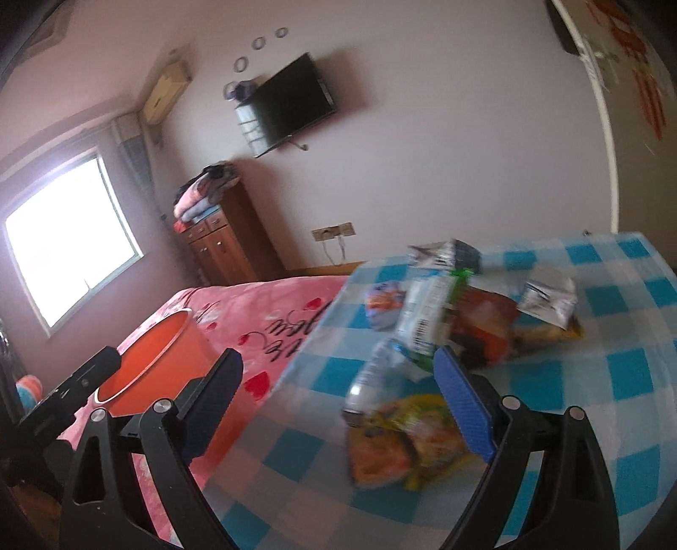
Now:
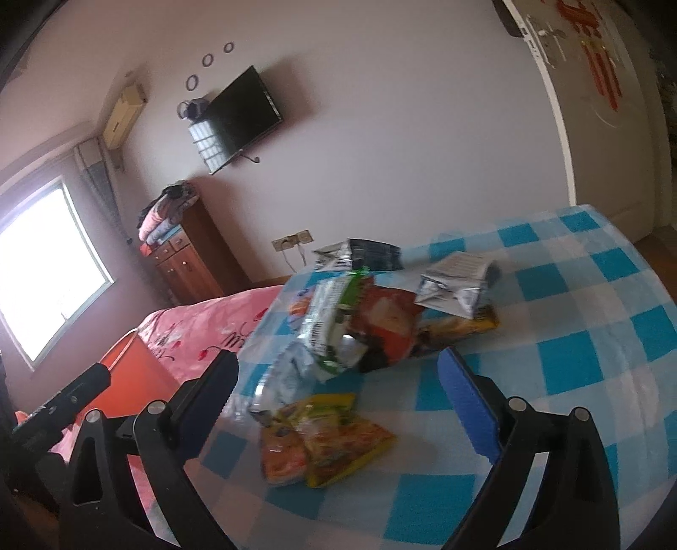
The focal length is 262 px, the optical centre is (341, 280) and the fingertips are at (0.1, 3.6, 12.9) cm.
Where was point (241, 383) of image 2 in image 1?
[309, 378]
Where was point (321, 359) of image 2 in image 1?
[421, 358]
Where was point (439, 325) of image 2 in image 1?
[532, 331]
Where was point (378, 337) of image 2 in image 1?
[479, 339]
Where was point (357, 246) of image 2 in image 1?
[458, 247]
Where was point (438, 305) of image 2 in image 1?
[537, 313]
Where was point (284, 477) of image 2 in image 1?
[380, 480]
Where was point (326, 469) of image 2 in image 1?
[433, 471]
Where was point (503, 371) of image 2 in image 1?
[579, 378]
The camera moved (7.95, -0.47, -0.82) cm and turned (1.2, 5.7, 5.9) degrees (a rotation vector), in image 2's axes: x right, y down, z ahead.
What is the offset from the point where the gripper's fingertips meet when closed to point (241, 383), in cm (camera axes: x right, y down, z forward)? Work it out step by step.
In image 1: (309, 378)
Lens distortion: too large to triangulate
Estimated depth ≈ 32.0 cm
Right of the camera ≈ -13.7 cm
Down from the camera ≈ 14.2 cm
From the fingertips = (right, down, depth) - fingertips = (-13.7, 14.2, 32.0) - (0.1, 3.6, 12.9) = (-13.8, 10.6, 19.1) cm
Would the fingertips close on that exact spot? no
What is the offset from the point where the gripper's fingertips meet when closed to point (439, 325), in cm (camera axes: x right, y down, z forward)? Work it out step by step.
In image 1: (532, 331)
Lens distortion: too large to triangulate
Estimated depth ≈ 22.8 cm
Right of the camera ≈ 9.1 cm
Down from the camera ≈ 4.2 cm
From the fingertips = (right, down, depth) - fingertips = (9.1, 4.2, 22.8) - (0.1, 3.6, 12.9) = (9.0, 0.6, 9.9) cm
Would the fingertips close on that exact spot? no
